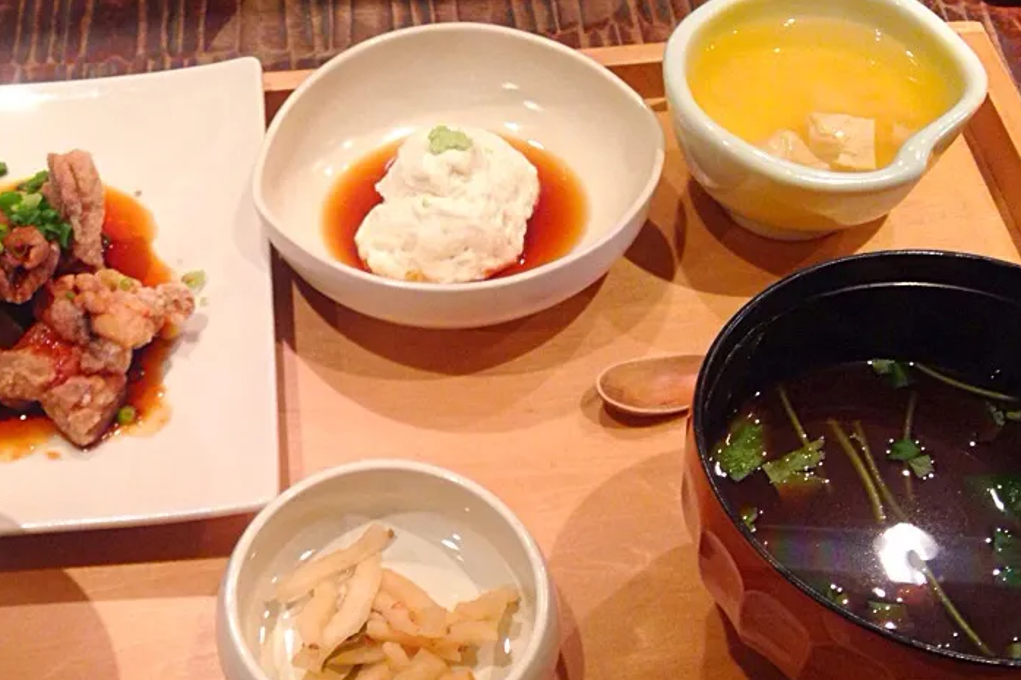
Work out how far the white ceramic bowl at pixel (461,98) is from the camera's viewpoint. I need it in cm.
Answer:
44.7 cm
I want to know how far the wooden spoon at pixel (650,385) is from the camera. I need it in cm.
Answer:
37.4 cm
From where the camera stands, is the spot at (228,500) or the spot at (56,103) closer?
Answer:
The spot at (228,500)
whether the spot at (483,658) is farther from the viewer than the spot at (372,103)
Answer:
No
What's the straight distance from the spot at (56,103) over to the wooden spoon at pixel (650,385) in cm?
Answer:
19.9 cm
what's the real distance the white ceramic bowl at pixel (461,98) to the spot at (228,500)
I need it in cm.
Answer:
16.6 cm
